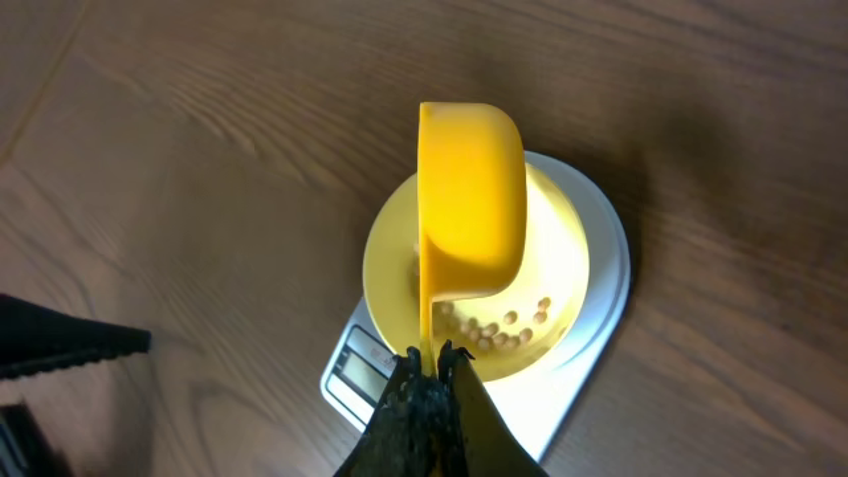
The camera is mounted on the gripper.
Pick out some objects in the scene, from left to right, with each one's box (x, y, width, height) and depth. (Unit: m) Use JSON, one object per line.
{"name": "white kitchen scale", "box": [321, 151, 310, 310], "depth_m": 0.244}
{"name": "yellow bowl", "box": [363, 164, 227, 218], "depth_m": 0.225}

